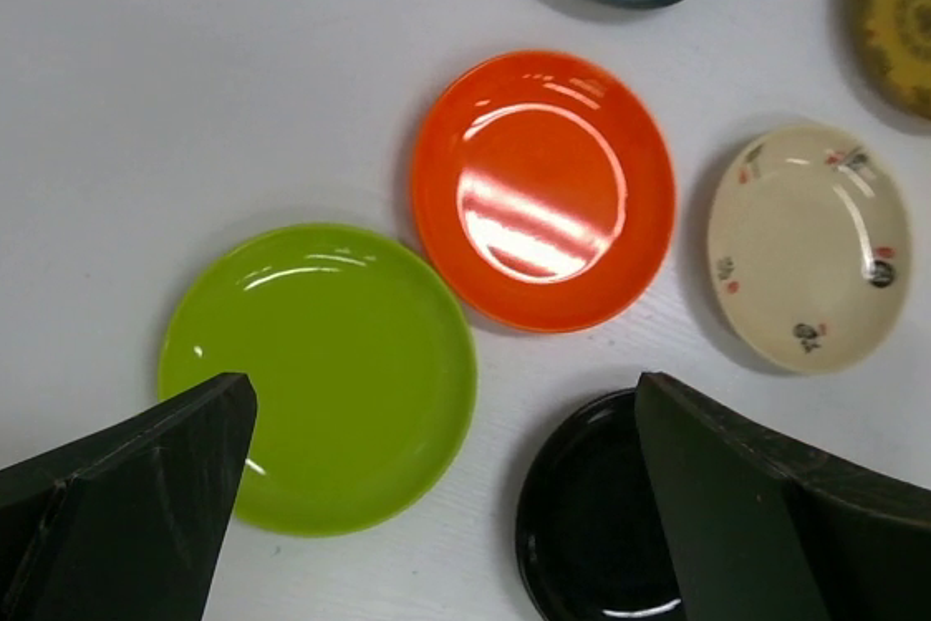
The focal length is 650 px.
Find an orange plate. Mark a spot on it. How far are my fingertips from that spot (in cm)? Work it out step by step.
Where the fingertips would meet: at (441, 386), depth ≈ 14.9 cm
Orange plate: at (545, 191), depth ≈ 35.6 cm
Forward = object depth − fingertip depth = 35.6 − 14.9 = 20.7 cm
Right of the fingertips ≈ 4.9 cm
Down from the fingertips ≈ -8.5 cm
Straight-line distance = √(forward² + right² + down²) = √(20.7² + 4.9² + (-8.5)²) = 22.9 cm
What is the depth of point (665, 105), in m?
0.380
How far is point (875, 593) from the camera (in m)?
0.064
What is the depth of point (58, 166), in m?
0.297
